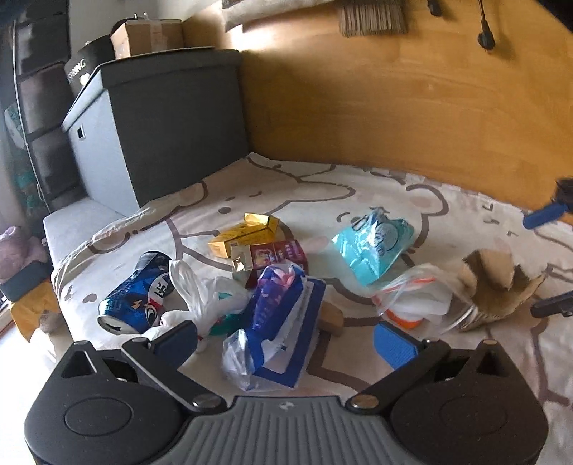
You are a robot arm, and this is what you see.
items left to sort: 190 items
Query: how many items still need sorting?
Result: 190 items
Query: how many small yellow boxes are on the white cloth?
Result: one
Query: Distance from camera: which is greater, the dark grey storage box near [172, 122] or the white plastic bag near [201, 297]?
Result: dark grey storage box
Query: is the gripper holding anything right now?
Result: no, nothing between the fingers
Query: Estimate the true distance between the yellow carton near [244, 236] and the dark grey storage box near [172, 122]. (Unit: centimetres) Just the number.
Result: 35.6
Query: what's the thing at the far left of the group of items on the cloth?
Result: a crumpled dark blue can
